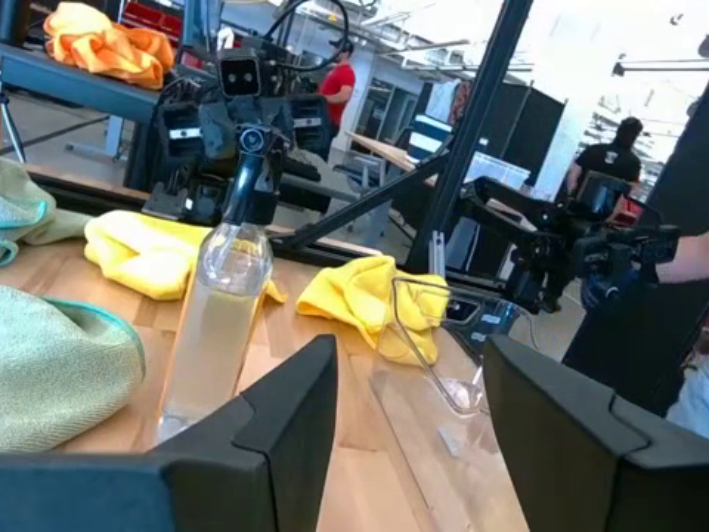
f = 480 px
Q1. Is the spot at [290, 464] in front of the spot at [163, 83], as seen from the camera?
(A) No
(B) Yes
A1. B

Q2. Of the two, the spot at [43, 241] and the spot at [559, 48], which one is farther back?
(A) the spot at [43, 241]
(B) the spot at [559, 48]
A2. B

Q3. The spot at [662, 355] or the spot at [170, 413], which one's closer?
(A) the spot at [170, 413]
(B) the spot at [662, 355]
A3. A

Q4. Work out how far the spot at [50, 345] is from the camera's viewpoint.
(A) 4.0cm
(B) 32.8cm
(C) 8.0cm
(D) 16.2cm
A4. B

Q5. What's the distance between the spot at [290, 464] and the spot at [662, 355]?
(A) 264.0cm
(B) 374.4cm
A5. A

